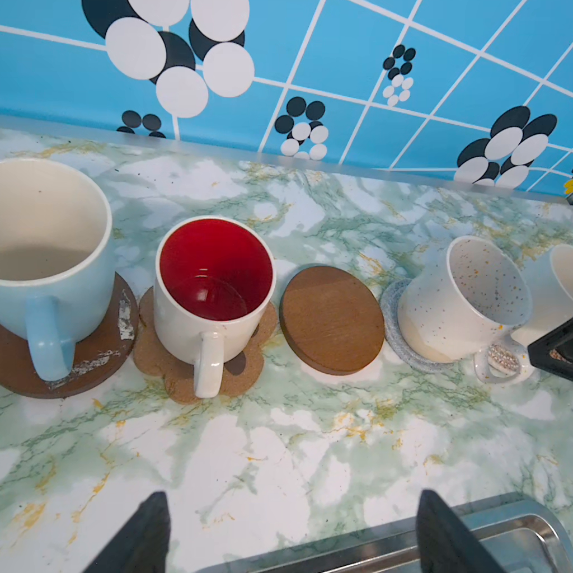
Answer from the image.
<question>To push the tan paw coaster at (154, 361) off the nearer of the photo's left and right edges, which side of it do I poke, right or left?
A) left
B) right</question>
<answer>B</answer>
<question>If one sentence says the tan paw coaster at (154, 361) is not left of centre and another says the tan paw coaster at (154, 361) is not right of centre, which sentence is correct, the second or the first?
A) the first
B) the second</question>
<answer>B</answer>
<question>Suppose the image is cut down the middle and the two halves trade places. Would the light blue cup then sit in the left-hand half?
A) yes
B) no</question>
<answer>B</answer>
